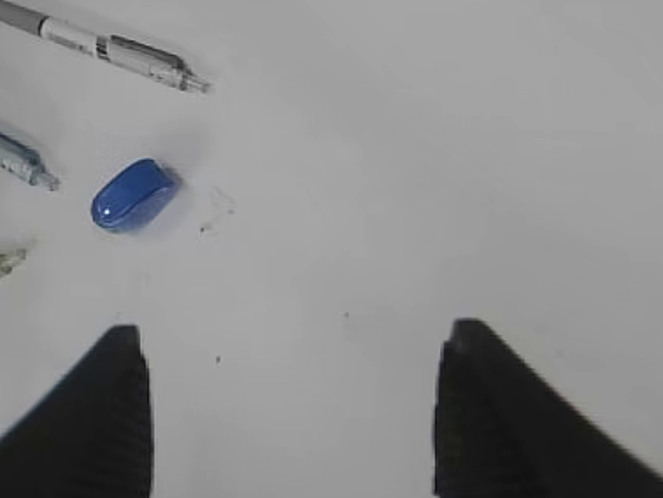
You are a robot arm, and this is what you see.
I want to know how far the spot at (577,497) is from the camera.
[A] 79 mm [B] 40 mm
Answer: [A] 79 mm
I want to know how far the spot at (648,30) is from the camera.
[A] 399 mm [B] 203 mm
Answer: [A] 399 mm
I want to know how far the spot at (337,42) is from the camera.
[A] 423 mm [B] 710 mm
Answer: [A] 423 mm
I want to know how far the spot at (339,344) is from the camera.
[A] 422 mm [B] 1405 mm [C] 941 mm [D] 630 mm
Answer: [A] 422 mm
